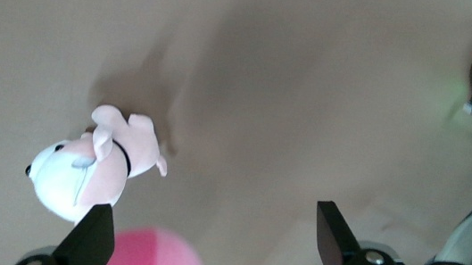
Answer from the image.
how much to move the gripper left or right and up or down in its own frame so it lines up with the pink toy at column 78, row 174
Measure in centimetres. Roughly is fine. You'd move 17 centimetres left and 7 centimetres down.
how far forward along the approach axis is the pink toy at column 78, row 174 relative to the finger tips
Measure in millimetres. Looks like 229 millimetres.
